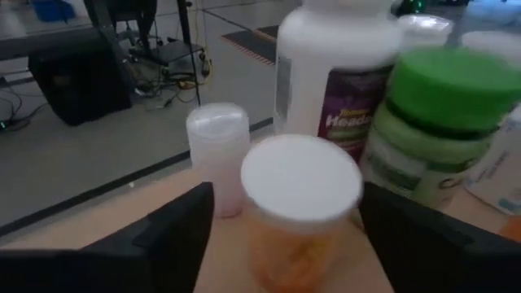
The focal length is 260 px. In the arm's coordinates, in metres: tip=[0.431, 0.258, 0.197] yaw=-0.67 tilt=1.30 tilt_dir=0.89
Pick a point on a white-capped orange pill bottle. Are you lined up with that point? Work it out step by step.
White-capped orange pill bottle: at (300, 213)
Spot straight below the gripper: (287, 194)
Offset right in the image ~ 0.002 m
Offset up in the image ~ -0.020 m
Image right, in the arm's axes = (cos(yaw), sin(yaw)) = (cos(-0.67), sin(-0.67)) = (0.784, -0.621)
Image up, in the arm's axes = (-sin(yaw), cos(yaw)) = (0.621, 0.784)
Move = offset right * image right + offset up * image up = 0.002 * (0.784, -0.621) + (-0.020) * (0.621, 0.784) = (-0.011, -0.017) m
Goal = tip + move = (0.431, 0.258) + (-0.011, -0.017) = (0.420, 0.241) m
Length of the move = sqrt((-0.011)**2 + (-0.017)**2) = 0.02025 m
Lined up (within 0.02 m)? 0.02025 >= 0.02, so no
